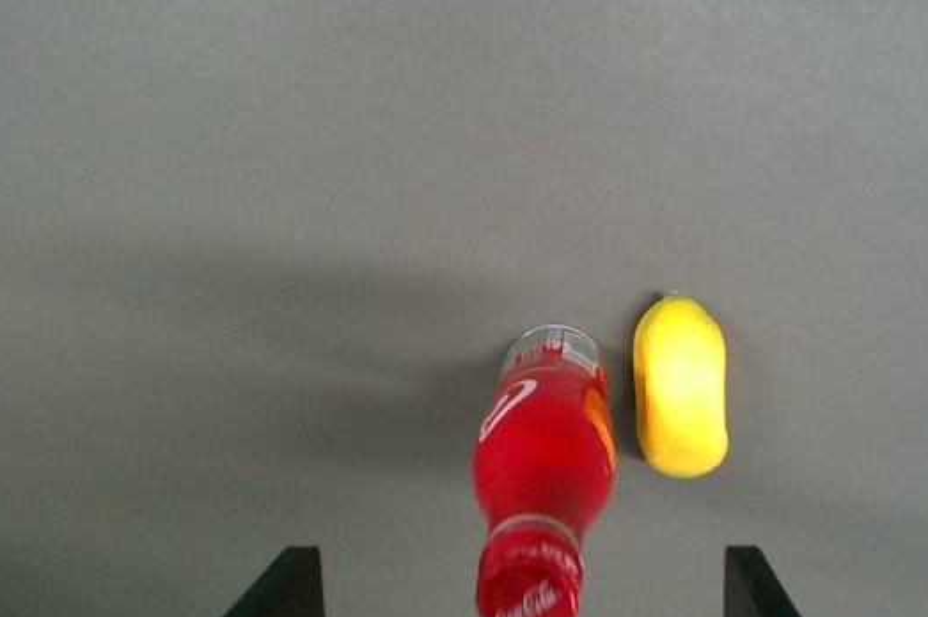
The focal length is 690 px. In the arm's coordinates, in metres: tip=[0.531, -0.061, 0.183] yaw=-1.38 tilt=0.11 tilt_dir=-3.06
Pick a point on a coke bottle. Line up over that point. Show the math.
Coke bottle: pixel (543, 452)
Going straight down, the gripper lands at: (531, 444)
Gap right in the picture ≈ 0.005 m
Gap up in the picture ≈ -0.002 m
Picture right, in the arm's axes = (cos(yaw), sin(yaw)) = (cos(-1.38), sin(-1.38)) = (0.190, -0.982)
Picture up, in the arm's axes = (-sin(yaw), cos(yaw)) = (0.982, 0.190)
Move = gap right * picture right + gap up * picture up = 0.005 * (0.190, -0.982) + (-0.002) * (0.982, 0.190) = (-0.001, -0.005) m
Target = tip + move = (0.531, -0.061) + (-0.001, -0.005) = (0.530, -0.066) m
Length of the move = sqrt((-0.001)^2 + (-0.005)^2) = 0.005 m
Lined up to begin with (within 0.02 m)? 0.005 < 0.02, so yes
